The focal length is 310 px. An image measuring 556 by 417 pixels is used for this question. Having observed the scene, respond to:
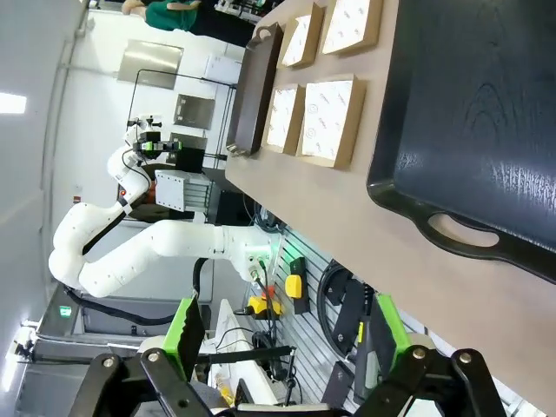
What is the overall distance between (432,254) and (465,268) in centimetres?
4.5

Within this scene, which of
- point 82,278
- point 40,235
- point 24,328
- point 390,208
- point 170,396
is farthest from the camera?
point 40,235

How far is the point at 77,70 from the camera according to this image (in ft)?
10.247

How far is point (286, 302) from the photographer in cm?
90.1

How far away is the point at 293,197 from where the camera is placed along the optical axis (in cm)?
62.6

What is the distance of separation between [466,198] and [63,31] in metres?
4.043

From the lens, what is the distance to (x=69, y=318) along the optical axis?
3390 millimetres

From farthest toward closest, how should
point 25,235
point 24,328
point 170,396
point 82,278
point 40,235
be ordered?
point 40,235, point 25,235, point 24,328, point 82,278, point 170,396

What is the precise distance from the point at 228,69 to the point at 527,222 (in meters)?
4.195

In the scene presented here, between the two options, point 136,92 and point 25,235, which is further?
point 136,92

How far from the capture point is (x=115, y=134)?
3597mm

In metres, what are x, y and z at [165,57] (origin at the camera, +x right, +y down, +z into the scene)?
(-1.466, -2.041, 3.549)

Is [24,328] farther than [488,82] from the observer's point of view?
Yes

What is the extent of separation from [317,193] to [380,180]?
0.178m

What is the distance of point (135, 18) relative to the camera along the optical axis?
3.208 m

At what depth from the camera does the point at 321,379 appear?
710mm

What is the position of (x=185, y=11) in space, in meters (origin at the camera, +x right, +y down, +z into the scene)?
(-0.784, -1.713, 2.182)

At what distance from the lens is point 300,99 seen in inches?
23.41

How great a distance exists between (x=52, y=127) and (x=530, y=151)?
4.281 m

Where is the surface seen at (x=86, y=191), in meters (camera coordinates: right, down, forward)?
(-2.550, -0.316, 3.636)

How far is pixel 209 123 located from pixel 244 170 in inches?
135.88

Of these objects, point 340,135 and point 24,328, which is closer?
point 340,135

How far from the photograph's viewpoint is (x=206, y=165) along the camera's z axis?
4237 mm
